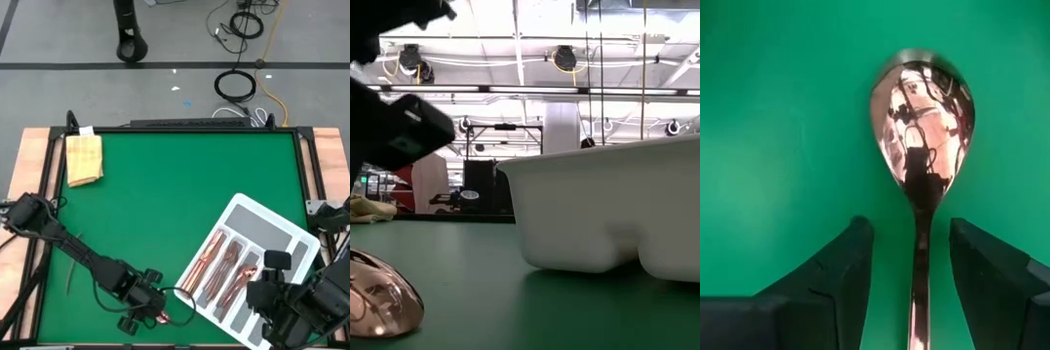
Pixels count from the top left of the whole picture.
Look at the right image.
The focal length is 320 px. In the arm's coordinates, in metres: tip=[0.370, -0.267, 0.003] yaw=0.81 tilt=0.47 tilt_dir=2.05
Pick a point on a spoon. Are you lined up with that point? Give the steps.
Spoon: pixel (920, 110)
Spot straight below the gripper: (915, 232)
Offset right in the image ≈ -0.001 m
Offset up in the image ≈ 0.040 m
Image right, in the arm's axes = (cos(yaw), sin(yaw)) = (cos(0.81), sin(0.81)) = (0.689, 0.724)
Image up, in the arm's axes = (-sin(yaw), cos(yaw)) = (-0.724, 0.689)
Move = offset right × image right + offset up × image up = -0.001 × (0.689, 0.724) + 0.040 × (-0.724, 0.689) = (-0.030, 0.027) m
New position = tip + move = (0.370, -0.267) + (-0.030, 0.027) = (0.340, -0.240) m
Distance to move = √((-0.030)² + 0.027²) = 0.040 m
Lined up (within 0.02 m)? 0.040 ≥ 0.02, so no
